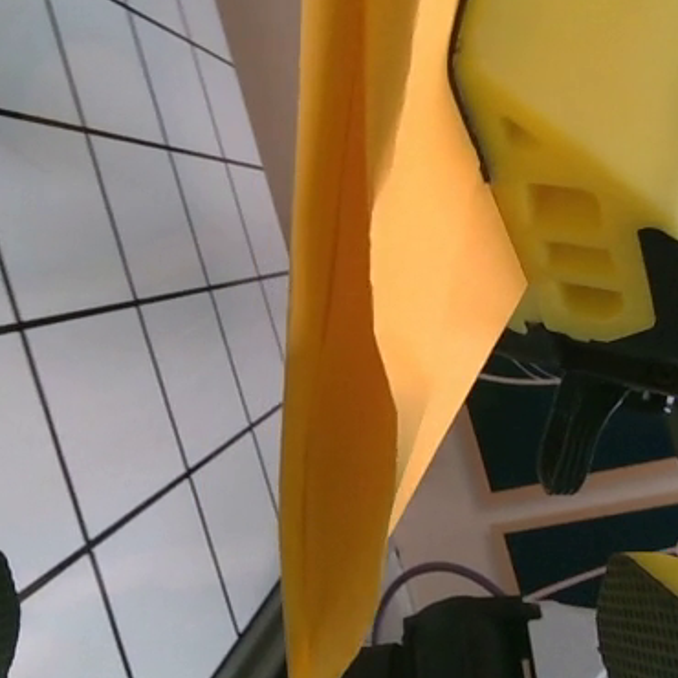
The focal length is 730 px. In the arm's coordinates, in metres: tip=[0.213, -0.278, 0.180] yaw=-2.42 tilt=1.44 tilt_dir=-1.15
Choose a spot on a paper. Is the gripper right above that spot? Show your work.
Paper: at (407, 281)
Where the gripper would land: (308, 585)
Error right in the picture: about -0.027 m, after correcting for the viewing angle (in raw pixels, the point is right of the landing spot)
Error up in the picture: about 0.021 m
Picture right, in the arm's axes = (cos(yaw), sin(yaw)) = (cos(-2.42), sin(-2.42)) = (-0.751, -0.661)
Picture up, in the arm's axes = (-sin(yaw), cos(yaw)) = (0.661, -0.751)
Move = error right * picture right + error up * picture up = -0.027 * (-0.751, -0.661) + 0.021 * (0.661, -0.751) = (0.034, 0.002) m
Goal = tip + move = (0.213, -0.278) + (0.034, 0.002) = (0.247, -0.276) m
Length of the move = sqrt(0.034^2 + 0.002^2) = 0.034 m
Lined up (within 0.02 m)? 0.034 >= 0.02, so no
